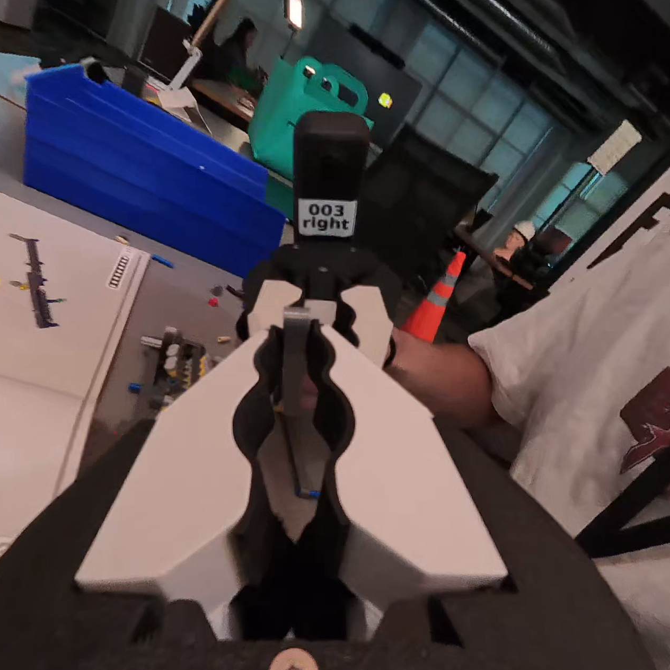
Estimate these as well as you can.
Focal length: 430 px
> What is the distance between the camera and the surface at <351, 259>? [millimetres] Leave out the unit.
298
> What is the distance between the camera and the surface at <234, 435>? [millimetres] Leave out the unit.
88
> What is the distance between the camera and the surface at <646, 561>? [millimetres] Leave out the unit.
292
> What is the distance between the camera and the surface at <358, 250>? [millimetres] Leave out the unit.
311
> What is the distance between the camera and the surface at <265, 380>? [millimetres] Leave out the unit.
111
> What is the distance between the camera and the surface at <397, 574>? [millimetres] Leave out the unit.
63
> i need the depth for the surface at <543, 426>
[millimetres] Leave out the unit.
425
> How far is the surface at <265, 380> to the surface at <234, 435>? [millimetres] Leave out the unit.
25
